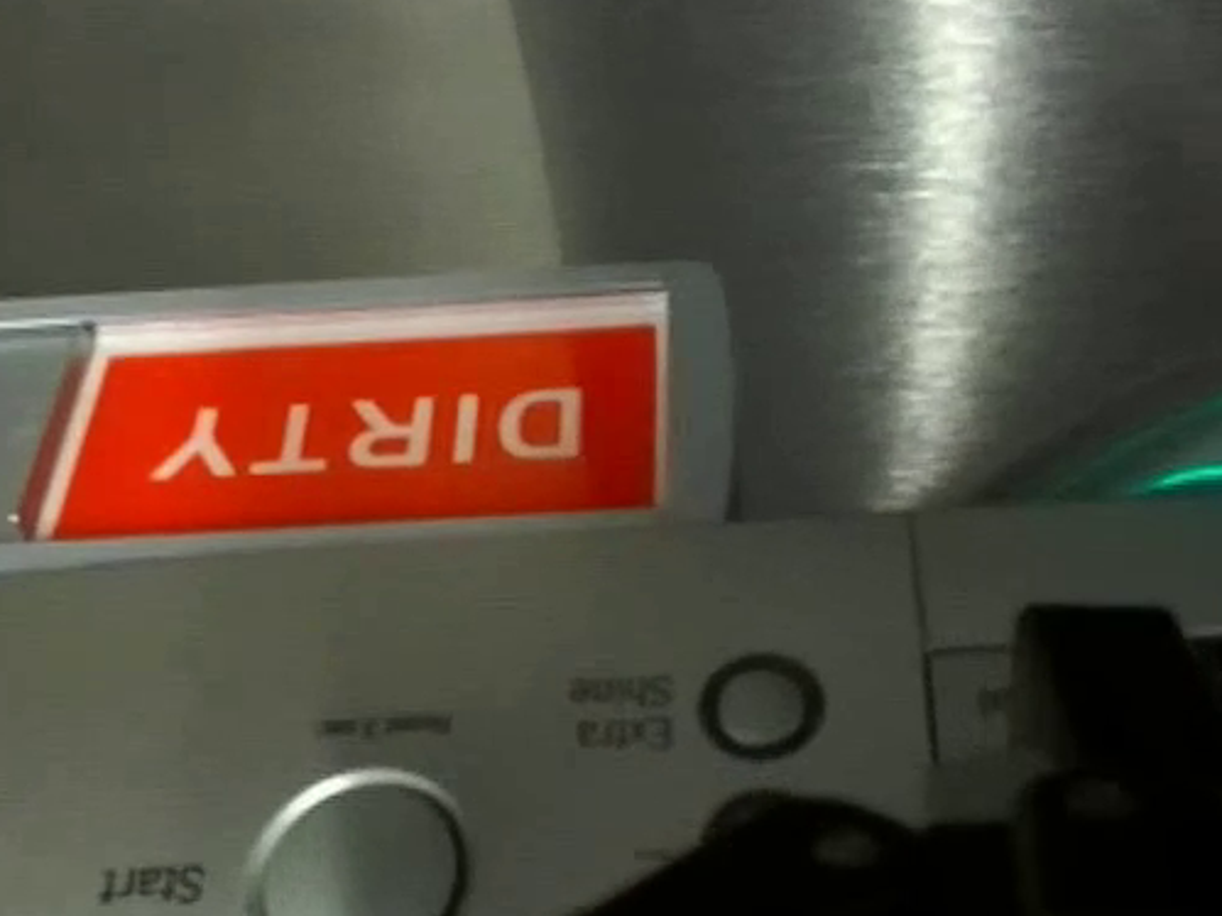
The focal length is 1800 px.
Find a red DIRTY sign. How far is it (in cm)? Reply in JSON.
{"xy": [363, 424], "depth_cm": 23.3}
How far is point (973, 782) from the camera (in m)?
0.183
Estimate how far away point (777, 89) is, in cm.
29.3
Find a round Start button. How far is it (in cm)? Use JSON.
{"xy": [356, 878], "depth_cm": 18.2}
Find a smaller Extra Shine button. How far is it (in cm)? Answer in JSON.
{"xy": [762, 704], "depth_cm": 19.1}
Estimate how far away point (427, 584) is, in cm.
20.5
